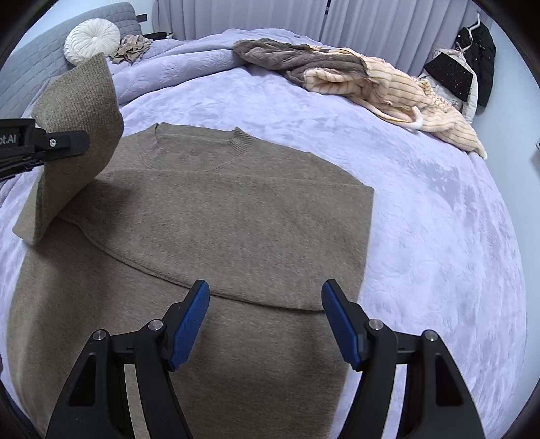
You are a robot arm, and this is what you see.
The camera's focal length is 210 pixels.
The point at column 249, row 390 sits 12.3 centimeters from the camera.
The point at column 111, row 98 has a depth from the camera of 10.7 centimeters.
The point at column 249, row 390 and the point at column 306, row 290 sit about 9.3 centimeters from each other.
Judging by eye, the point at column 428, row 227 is 21.8 centimeters from the camera.
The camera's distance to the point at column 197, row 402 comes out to 11.4 centimeters.
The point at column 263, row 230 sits 18.7 centimeters from the camera.
